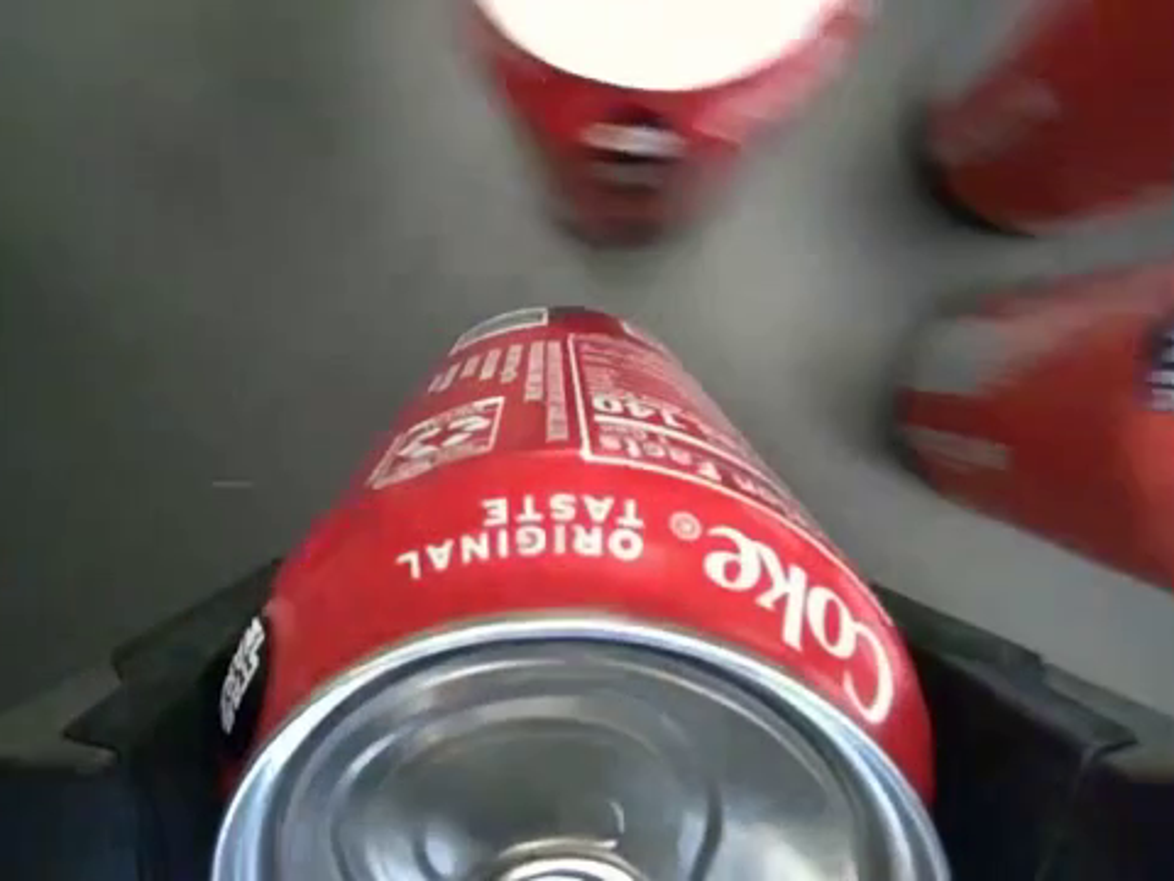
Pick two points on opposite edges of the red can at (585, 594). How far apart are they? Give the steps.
True span ≈ 5.6 cm
Edge pixels: (272, 594), (871, 594)
Apparent span = 871 - 272 = 599 px
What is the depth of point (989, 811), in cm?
6.7
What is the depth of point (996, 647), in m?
0.075
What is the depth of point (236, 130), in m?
0.259
